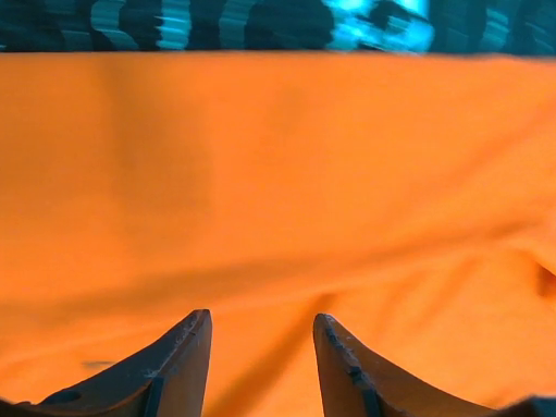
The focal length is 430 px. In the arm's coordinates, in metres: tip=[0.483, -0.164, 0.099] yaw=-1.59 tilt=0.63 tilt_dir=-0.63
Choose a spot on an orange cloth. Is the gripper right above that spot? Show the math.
Orange cloth: pixel (266, 163)
Going straight down, the gripper lands at: (201, 248)
Gap right in the picture ≈ 0.035 m
Gap up in the picture ≈ 0.042 m
Picture right, in the arm's axes = (cos(yaw), sin(yaw)) = (cos(-1.59), sin(-1.59)) = (-0.019, -1.000)
Picture up, in the arm's axes = (-sin(yaw), cos(yaw)) = (1.000, -0.019)
Move = gap right × picture right + gap up × picture up = 0.035 × (-0.019, -1.000) + 0.042 × (1.000, -0.019) = (0.041, -0.036) m
New position = tip + move = (0.483, -0.164) + (0.041, -0.036) = (0.524, -0.200) m
Distance to move = √(0.041² + (-0.036)²) = 0.055 m
Lined up (within 0.02 m)? 0.055 ≥ 0.02, so no
